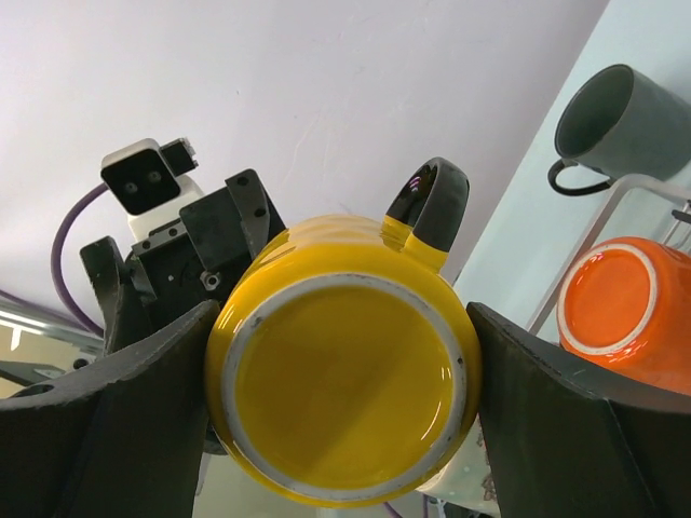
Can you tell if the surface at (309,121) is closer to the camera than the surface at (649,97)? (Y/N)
N
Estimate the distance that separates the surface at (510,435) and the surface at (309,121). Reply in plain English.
From the surface at (510,435) to the surface at (309,121) it is 64.7 cm.
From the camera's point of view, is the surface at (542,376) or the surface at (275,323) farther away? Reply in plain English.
As for the surface at (275,323) and the surface at (542,376), the farther away is the surface at (275,323).
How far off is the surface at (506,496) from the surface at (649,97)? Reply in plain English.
The distance from the surface at (649,97) to the surface at (506,496) is 37.8 cm.
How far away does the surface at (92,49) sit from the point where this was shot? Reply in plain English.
As far as I can tell, the surface at (92,49) is 62.4 cm from the camera.
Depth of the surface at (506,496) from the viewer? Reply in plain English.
The image puts the surface at (506,496) at a depth of 10.8 cm.
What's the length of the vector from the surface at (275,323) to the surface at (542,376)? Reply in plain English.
The surface at (542,376) lies at a distance from the surface at (275,323) of about 6.5 cm.
